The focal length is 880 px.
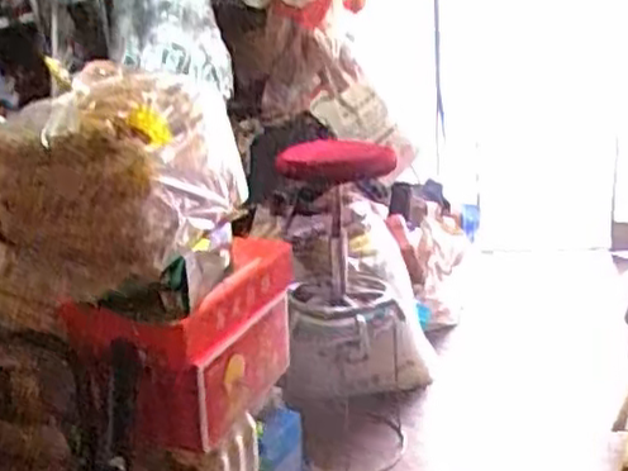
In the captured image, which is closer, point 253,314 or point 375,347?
point 253,314

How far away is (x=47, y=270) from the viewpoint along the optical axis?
5.330 ft

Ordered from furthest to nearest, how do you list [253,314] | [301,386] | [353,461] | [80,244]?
[301,386]
[353,461]
[253,314]
[80,244]

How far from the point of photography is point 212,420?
1.741 m

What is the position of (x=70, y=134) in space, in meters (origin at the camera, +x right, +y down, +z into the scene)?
(-0.424, -0.175, 1.522)

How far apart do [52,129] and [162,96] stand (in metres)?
0.205

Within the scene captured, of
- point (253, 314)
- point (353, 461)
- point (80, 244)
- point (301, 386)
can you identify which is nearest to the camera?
point (80, 244)

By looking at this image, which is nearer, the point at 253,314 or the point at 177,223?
the point at 177,223

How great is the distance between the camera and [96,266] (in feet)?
5.097

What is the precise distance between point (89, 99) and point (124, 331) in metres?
0.444

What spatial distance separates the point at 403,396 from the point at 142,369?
126.3cm

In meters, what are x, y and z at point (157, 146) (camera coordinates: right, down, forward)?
(-0.263, -0.150, 1.473)

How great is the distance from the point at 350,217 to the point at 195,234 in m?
1.196

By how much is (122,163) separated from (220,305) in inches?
16.06

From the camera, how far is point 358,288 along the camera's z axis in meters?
2.665

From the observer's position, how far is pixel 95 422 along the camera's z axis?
1.554 meters

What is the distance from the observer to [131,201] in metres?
1.511

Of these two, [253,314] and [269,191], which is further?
[269,191]

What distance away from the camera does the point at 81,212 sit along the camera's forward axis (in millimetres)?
1535

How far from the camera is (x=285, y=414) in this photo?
88.12 inches

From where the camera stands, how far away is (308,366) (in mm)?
2798

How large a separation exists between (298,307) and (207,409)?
31.04 inches

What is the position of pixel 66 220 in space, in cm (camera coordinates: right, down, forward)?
(-43.8, -2.6, 154.6)
